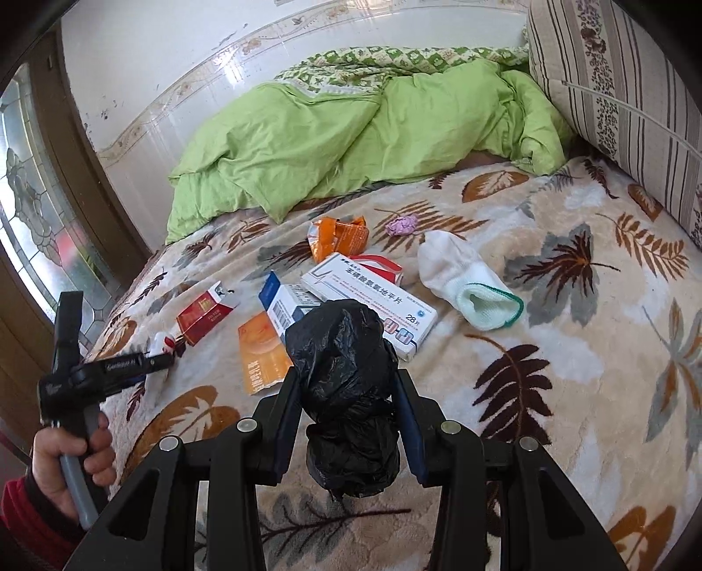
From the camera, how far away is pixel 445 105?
16.05 inches

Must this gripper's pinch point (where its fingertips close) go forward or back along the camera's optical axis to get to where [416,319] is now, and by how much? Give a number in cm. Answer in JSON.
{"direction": "forward", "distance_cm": 8.1}

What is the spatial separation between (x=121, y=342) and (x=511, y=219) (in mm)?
656

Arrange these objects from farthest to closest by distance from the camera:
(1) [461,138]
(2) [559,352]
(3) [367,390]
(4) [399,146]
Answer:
(4) [399,146] > (1) [461,138] > (2) [559,352] > (3) [367,390]

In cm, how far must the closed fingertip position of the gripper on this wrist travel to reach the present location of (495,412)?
10.2

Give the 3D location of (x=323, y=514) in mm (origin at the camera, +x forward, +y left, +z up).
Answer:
(129, 14, -130)

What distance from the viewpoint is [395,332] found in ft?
0.666

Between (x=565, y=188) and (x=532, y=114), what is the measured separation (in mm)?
181

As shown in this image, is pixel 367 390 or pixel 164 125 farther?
pixel 164 125

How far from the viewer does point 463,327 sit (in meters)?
0.206

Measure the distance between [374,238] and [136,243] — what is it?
115.0 centimetres

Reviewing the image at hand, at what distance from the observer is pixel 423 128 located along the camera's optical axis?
44.3cm

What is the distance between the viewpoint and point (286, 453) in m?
0.075

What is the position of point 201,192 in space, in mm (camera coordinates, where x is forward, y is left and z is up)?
(569, 368, 281)

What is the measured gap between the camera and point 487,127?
41.8 centimetres

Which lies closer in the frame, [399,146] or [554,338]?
[554,338]

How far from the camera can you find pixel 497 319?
188mm

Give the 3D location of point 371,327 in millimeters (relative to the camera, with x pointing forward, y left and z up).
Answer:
(113, -10, -10)

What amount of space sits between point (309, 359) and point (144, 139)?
1.250 metres

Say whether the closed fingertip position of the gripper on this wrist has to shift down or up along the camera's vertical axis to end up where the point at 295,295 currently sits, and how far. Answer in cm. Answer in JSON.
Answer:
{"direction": "up", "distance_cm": 4.3}

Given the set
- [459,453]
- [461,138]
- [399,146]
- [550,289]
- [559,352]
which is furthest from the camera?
[399,146]

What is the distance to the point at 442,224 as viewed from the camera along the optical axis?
0.326m

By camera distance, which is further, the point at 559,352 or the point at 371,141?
the point at 371,141

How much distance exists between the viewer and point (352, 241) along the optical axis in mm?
315

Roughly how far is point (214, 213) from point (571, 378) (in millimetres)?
701

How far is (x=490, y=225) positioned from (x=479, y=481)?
0.309 m

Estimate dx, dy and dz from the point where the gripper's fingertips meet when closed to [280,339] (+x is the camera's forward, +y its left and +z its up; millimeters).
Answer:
(101, 59, 5)
